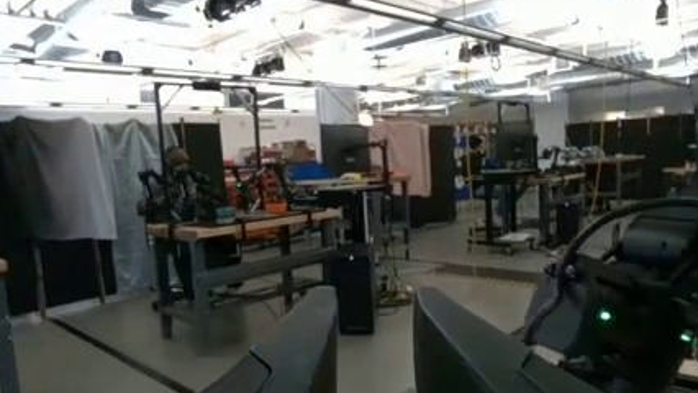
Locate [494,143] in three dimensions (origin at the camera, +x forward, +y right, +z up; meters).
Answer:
(5.667, 1.517, 0.555)

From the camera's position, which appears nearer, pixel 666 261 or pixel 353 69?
pixel 666 261

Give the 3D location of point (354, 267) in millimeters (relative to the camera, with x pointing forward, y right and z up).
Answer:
(3933, 37, -532)

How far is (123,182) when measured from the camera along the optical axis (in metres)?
5.330

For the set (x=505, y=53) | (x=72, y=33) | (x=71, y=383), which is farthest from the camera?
(x=505, y=53)

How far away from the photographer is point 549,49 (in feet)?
18.152

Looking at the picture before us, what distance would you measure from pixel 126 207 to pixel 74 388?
2504 mm

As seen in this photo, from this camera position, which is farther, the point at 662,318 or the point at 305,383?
the point at 662,318

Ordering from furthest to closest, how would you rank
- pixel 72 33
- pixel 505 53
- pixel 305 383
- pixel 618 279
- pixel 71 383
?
pixel 505 53 > pixel 72 33 > pixel 71 383 > pixel 618 279 > pixel 305 383

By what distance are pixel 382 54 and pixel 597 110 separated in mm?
2304

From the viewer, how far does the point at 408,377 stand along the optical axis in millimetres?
3058

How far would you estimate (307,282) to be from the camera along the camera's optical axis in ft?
15.024

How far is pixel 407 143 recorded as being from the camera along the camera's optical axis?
17.925 ft

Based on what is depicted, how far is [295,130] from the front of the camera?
5.641 meters

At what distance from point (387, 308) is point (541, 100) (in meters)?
2.917

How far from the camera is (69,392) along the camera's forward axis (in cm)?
309.5

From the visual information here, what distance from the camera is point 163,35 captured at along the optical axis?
541.8 centimetres

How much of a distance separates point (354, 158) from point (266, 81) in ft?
4.406

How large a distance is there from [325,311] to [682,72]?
6357mm

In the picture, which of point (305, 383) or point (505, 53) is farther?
point (505, 53)

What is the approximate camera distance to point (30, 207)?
4571mm

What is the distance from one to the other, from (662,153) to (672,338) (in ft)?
18.767

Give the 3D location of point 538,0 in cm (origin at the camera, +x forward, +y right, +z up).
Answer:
(549.0, 190.1, 197.1)
